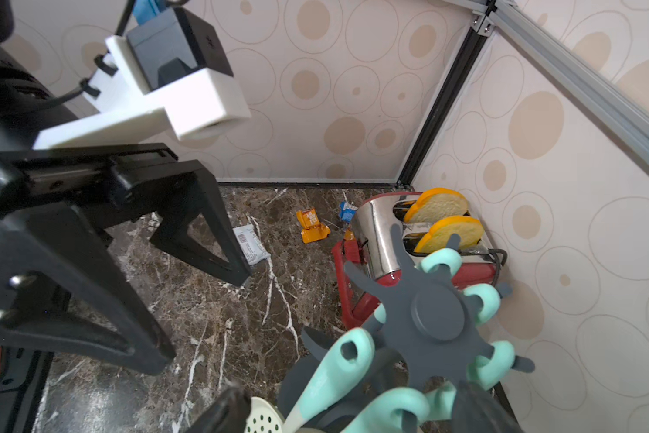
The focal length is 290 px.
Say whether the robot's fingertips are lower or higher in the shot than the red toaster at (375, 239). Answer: lower
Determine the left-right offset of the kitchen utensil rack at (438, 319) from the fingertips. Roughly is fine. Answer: 42 millimetres to the right
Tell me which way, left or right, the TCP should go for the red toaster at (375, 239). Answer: right
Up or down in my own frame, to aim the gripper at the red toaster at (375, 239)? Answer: down
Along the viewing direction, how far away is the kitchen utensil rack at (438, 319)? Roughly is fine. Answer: about 147 millimetres
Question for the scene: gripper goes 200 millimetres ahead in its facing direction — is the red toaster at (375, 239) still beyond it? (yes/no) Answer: yes
